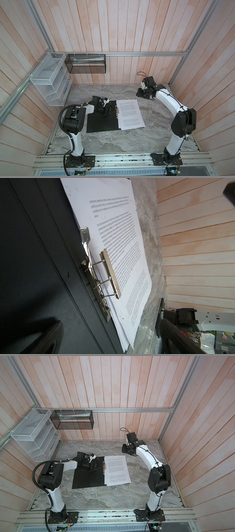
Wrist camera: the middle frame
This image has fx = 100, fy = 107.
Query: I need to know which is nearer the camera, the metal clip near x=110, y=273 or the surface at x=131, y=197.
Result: The metal clip near x=110, y=273
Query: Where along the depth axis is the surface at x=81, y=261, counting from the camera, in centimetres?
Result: 11.6 centimetres
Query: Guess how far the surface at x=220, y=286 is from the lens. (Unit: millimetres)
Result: 644 millimetres
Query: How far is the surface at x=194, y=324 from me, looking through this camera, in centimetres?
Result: 41.4 centimetres
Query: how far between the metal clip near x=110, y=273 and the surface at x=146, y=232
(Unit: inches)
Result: 11.5 inches
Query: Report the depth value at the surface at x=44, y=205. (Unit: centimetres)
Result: 8.5 centimetres
